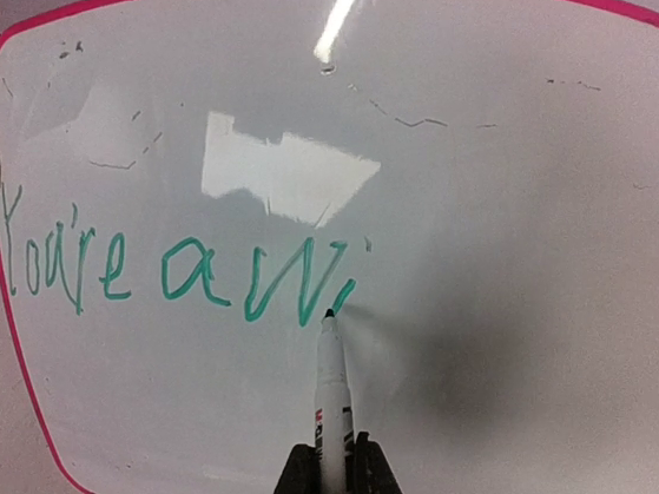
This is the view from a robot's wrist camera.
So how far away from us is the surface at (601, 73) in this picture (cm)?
10.3cm

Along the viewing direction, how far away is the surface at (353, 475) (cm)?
7.5cm

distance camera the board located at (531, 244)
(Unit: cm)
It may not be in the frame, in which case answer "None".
12.3cm

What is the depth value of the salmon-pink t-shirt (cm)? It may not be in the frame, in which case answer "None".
None

